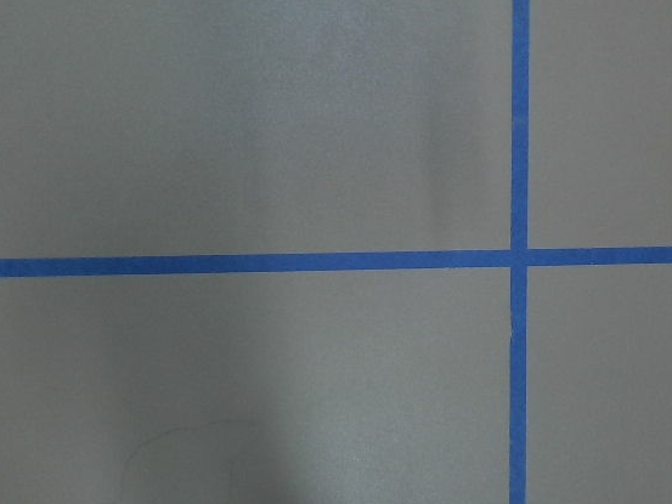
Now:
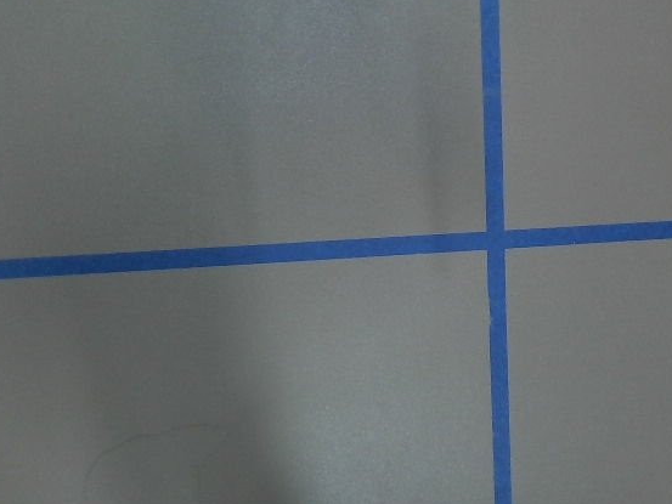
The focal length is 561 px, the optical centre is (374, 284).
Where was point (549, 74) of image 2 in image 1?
[573, 106]
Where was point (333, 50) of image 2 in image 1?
[375, 77]
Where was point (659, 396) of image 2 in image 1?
[668, 411]
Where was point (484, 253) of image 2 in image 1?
[507, 269]
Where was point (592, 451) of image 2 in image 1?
[603, 461]
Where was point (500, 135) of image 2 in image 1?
[525, 160]
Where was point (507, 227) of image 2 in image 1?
[529, 246]
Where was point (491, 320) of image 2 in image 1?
[512, 332]
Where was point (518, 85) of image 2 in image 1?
[544, 115]
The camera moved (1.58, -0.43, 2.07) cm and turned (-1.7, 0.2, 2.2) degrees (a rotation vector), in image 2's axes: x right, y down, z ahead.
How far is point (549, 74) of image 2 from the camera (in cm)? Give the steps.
Match in image 1: (573, 106)
Lens distortion: small
Without the rotation = (573, 106) rotated by (1.7, -0.2, -2.2) degrees = (565, 80)
Shift in x = 565 − 549 = 16 px
Pixels from centre = 565 − 374 = 191 px
Depth = (focal length × move right − pixels from centre × move ahead) / shift = (561 × 1.58 − 191 × 2.07) / 16 = (886.38 − 395.37) / 16 = 491.01 / 16 = 30.7 cm
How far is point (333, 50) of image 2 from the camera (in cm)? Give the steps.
Match in image 1: (375, 77)
Lens distortion: small
Without the rotation = (375, 77) rotated by (1.7, -0.2, -2.2) degrees = (365, 58)
Shift in x = 365 − 333 = 32 px
Pixels from centre = 365 − 374 = -9 px
Depth = (focal length × move right − pixels from centre × move ahead) / shift = (561 × 1.58 − (-9) × 2.07) / 32 = (886.38 − (-18.63)) / 32 = 905.01 / 32 = 28.3 cm
